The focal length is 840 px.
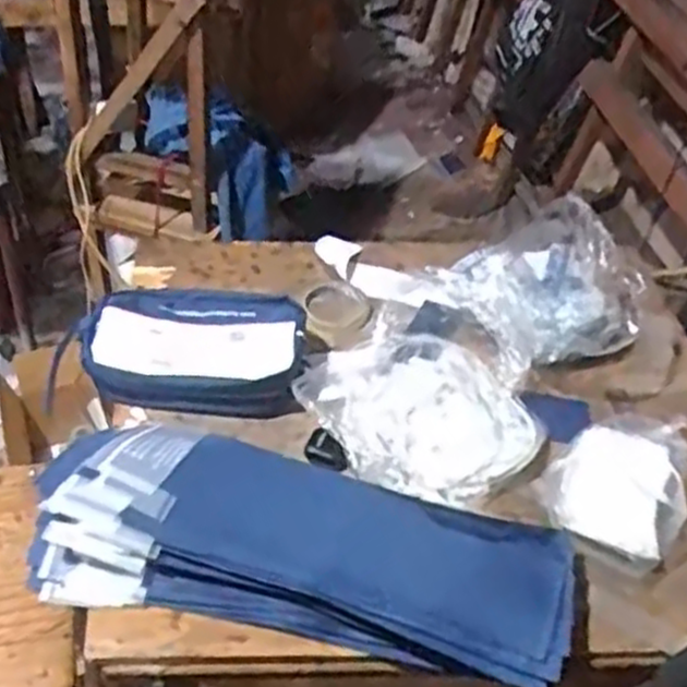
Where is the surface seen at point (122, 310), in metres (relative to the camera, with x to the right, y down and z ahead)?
(-0.258, -0.039, 0.961)

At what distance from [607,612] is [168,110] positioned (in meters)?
1.256

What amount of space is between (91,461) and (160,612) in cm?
15.6

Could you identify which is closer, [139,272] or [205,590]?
[205,590]

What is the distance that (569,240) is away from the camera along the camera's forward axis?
104.6 centimetres

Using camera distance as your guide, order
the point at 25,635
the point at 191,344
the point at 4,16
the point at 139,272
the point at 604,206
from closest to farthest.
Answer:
the point at 25,635 → the point at 191,344 → the point at 139,272 → the point at 4,16 → the point at 604,206

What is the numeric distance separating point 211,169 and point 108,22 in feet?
1.720

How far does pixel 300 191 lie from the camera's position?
2.770 m

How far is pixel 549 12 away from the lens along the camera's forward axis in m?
2.047

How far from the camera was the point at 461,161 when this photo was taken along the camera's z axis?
2.749 metres

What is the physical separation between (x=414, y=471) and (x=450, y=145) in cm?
209.2

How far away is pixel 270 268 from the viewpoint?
1155 mm

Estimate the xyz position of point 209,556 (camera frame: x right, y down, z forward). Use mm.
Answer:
(-123, 195, 766)

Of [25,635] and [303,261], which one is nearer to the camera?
[25,635]

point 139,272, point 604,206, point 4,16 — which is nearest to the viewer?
point 139,272

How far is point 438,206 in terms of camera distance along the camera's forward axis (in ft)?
8.392

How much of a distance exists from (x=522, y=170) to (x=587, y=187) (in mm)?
215

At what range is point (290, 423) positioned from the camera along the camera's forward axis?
0.944 metres

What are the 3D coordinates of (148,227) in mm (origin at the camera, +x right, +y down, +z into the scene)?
(-400, -239, 1687)

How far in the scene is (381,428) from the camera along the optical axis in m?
0.920

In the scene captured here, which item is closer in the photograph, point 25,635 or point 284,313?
point 25,635

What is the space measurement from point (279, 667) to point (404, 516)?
0.591 feet

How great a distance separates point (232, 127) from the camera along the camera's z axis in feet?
5.374
